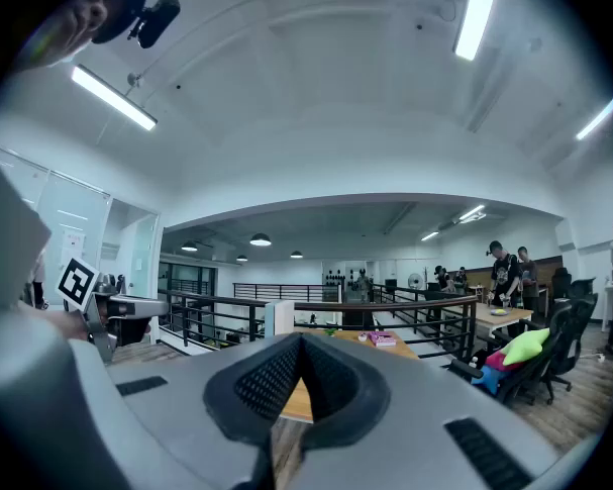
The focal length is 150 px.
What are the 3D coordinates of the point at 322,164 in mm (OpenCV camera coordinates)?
(198, -994, 1765)

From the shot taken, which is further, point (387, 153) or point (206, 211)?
point (206, 211)

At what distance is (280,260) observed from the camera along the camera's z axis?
6983mm

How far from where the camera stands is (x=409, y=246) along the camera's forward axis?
569.2 cm

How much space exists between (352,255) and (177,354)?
20.097ft

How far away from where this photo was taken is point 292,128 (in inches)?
79.27

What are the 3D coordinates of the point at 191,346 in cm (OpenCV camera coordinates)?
(-179.5, 153.8, 172.8)

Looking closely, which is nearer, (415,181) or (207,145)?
(415,181)

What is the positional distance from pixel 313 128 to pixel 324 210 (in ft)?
9.441

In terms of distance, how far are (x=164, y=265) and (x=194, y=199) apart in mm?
4175

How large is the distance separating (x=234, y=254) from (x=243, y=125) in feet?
17.139

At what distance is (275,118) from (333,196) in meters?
1.755

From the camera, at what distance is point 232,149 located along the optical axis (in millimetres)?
2191

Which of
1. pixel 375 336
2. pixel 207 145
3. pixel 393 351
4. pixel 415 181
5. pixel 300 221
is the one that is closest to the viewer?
pixel 393 351

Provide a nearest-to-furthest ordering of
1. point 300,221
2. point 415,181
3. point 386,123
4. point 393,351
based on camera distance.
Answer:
point 393,351 < point 415,181 < point 386,123 < point 300,221

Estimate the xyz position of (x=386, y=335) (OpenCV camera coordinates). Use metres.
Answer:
(0.632, 0.705, 1.000)

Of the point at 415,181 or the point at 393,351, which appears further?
the point at 415,181

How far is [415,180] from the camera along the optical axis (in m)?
1.474

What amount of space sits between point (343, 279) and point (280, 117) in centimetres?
584.7

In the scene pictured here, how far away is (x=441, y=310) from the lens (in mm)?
1834

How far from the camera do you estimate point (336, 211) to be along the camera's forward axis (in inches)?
187.47

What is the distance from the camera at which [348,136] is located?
1803 mm

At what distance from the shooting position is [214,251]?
533.0cm
